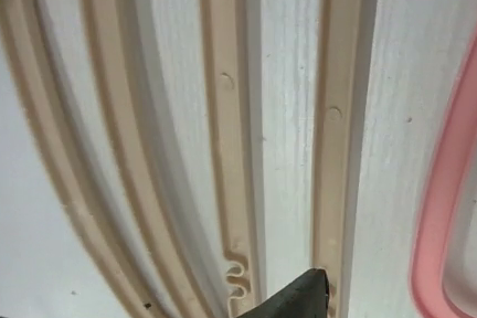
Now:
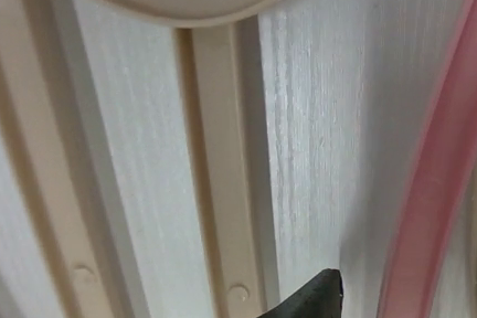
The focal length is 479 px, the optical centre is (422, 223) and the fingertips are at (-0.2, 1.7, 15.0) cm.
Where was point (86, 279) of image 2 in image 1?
[226, 85]
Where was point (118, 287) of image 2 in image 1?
[246, 101]
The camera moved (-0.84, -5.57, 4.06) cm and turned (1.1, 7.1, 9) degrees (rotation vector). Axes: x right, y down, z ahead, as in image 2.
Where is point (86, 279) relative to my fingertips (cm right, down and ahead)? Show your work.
In image 1: (226, 85)
Lens distortion: small
Corrected for the turn = (226, 85) rotated by (-1.1, -7.1, -9) degrees = (134, 125)
Parallax in y = 125 - 279 = -154 px
Pixels from centre = 125 - 223 = -98 px
Depth = (focal length * move down - pixels from centre * move ahead) / parallax = (479 * (-5.57) - (-98) * 4.06) / (-154) = (-2668.03 - (-397.88)) / (-154) = -2270.15 / (-154) = 14.7 cm
Right of the camera = (x - centre x) * depth / focal length = (86 - 422) * 14.7 / 479 = -10.3 cm
Down from the camera = (y - centre y) * depth / focal length = (279 - 223) * 14.7 / 479 = 1.7 cm
From the fingertips = (right, down, depth) - fingertips = (-10.3, 1.7, 14.7) - (-0.2, 1.7, 15.0) = (-10.1, 0.0, -0.3) cm
Between the fingers? no
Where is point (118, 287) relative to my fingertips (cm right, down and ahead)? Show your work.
In image 1: (246, 101)
Lens distortion: small
Corrected for the turn = (246, 101) rotated by (-1.1, -7.1, -9) degrees = (159, 139)
Parallax in y = 139 - 287 = -148 px
Pixels from centre = 139 - 223 = -84 px
Depth = (focal length * move down - pixels from centre * move ahead) / parallax = (479 * (-5.57) - (-84) * 4.06) / (-148) = (-2668.03 - (-341.04)) / (-148) = -2326.99 / (-148) = 15.7 cm
Right of the camera = (x - centre x) * depth / focal length = (118 - 422) * 15.7 / 479 = -10.0 cm
Down from the camera = (y - centre y) * depth / focal length = (287 - 223) * 15.7 / 479 = 2.1 cm
From the fingertips = (right, down, depth) - fingertips = (-10.0, 2.1, 15.7) - (-0.2, 1.7, 15.0) = (-9.8, 0.4, 0.7) cm
Between the fingers? no
